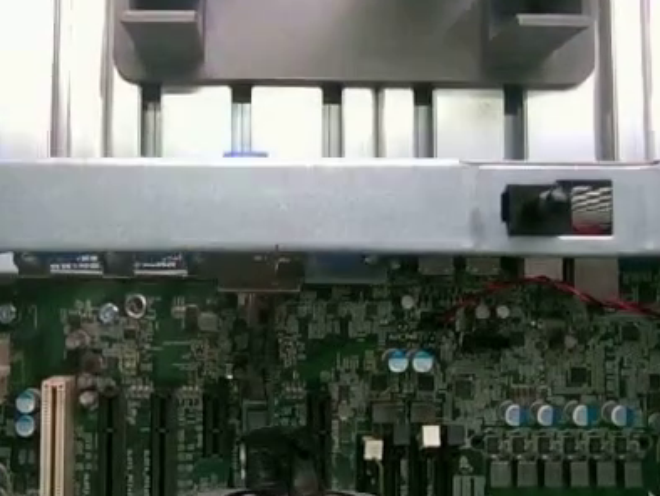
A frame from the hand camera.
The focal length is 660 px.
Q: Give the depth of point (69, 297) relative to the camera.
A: It's 25.4 centimetres away.
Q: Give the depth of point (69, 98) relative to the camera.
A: It's 27.6 centimetres away.
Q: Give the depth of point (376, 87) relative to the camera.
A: It's 29.4 centimetres away.
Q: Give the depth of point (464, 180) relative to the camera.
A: It's 12.0 centimetres away.
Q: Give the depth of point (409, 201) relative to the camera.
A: It's 11.8 centimetres away.
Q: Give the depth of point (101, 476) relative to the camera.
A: It's 25.0 centimetres away.
